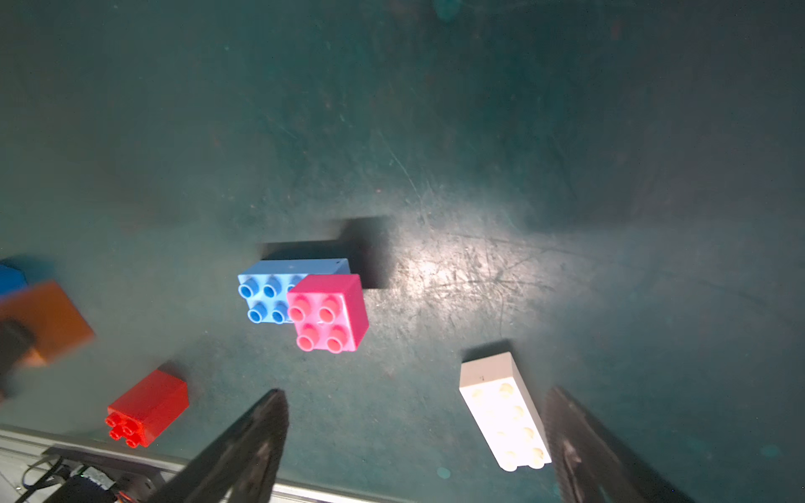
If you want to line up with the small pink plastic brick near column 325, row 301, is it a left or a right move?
Left for the small pink plastic brick near column 325, row 301.
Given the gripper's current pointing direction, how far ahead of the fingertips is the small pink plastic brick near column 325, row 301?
The small pink plastic brick near column 325, row 301 is 1.9 inches ahead.
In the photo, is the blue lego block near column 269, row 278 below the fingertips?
No.
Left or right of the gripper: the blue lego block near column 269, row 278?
Left!
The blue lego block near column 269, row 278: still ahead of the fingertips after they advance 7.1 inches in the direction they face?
No
